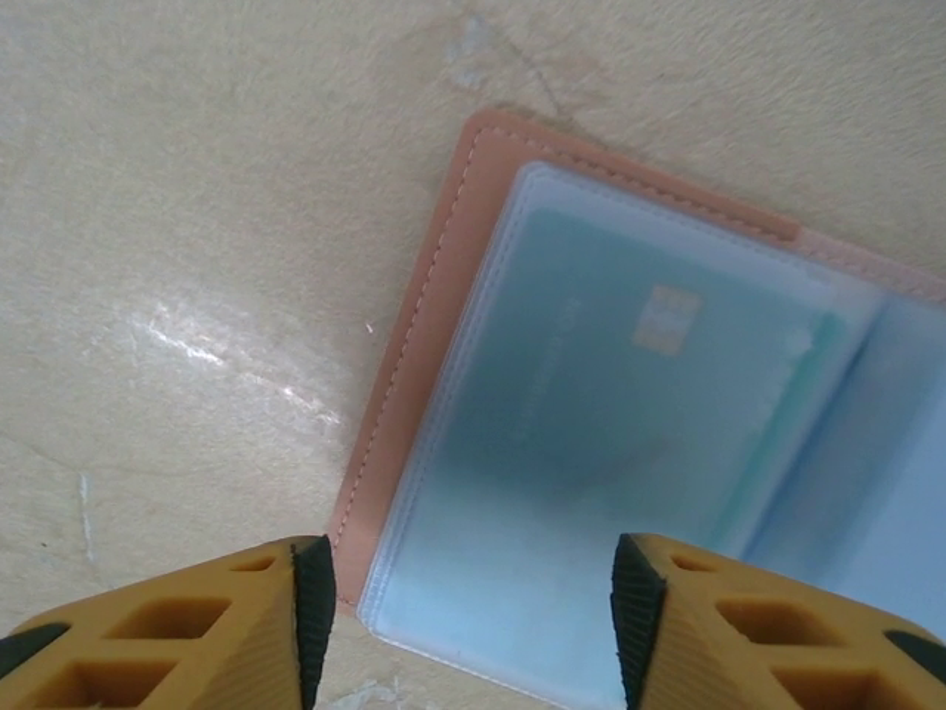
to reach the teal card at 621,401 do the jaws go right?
yes

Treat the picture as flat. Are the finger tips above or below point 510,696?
above

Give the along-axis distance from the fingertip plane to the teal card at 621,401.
0.020 metres

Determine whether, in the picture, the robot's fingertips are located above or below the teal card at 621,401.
below

